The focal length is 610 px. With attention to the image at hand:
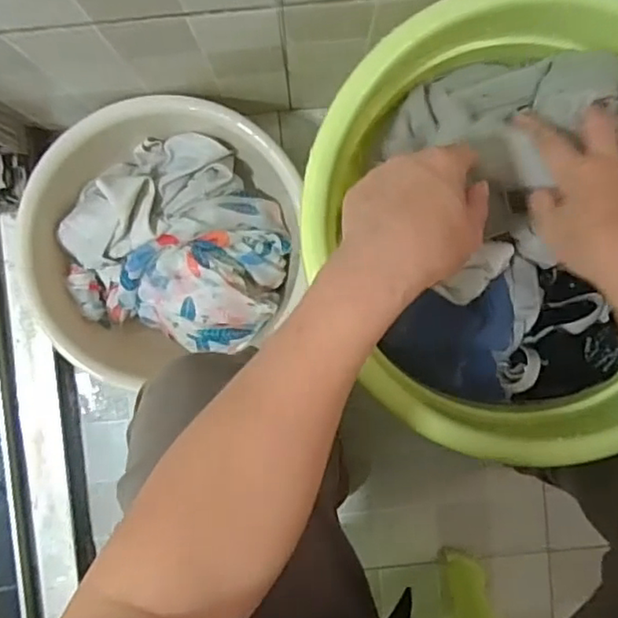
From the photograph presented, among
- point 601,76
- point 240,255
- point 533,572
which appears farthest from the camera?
point 533,572

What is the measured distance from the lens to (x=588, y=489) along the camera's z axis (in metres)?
0.542

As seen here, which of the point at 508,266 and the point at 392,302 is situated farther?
the point at 508,266

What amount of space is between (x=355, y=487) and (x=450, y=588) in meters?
0.170

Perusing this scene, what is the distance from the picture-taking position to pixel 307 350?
0.995 feet

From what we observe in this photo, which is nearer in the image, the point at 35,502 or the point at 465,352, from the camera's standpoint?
the point at 465,352

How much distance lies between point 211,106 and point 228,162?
0.264ft

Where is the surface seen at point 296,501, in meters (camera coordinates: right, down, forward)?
(-0.006, 0.097, 0.308)

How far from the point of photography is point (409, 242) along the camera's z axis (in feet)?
1.057

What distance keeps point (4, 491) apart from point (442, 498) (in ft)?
1.805

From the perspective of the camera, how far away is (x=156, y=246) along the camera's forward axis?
2.207ft

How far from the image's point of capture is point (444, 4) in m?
0.446

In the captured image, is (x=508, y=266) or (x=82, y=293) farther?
(x=82, y=293)

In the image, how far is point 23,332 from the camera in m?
0.740

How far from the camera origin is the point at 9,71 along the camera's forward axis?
0.579 m

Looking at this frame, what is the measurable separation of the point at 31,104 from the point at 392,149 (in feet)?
1.336

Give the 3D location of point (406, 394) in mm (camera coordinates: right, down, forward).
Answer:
(75, 66, 467)

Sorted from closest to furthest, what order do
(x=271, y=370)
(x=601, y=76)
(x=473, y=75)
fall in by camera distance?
(x=271, y=370)
(x=601, y=76)
(x=473, y=75)

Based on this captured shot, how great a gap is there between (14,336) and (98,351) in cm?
11.9

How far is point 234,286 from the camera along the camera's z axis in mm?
672

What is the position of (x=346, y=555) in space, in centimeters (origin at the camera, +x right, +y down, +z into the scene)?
(2.6, 17.3, 42.5)

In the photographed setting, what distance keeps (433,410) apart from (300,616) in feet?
0.567

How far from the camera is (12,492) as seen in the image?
733 mm
